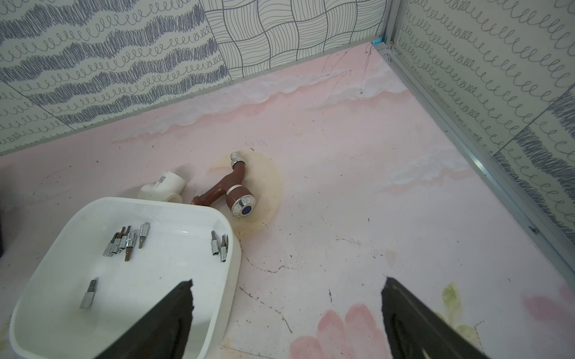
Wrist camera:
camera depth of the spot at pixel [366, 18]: 46.2 cm.
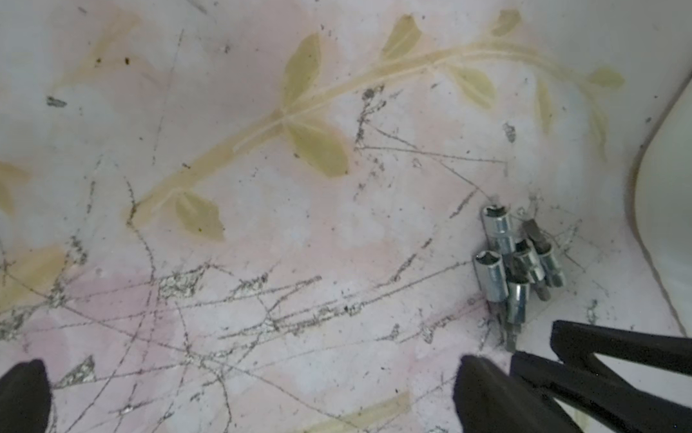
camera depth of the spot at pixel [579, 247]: 25.3 cm.
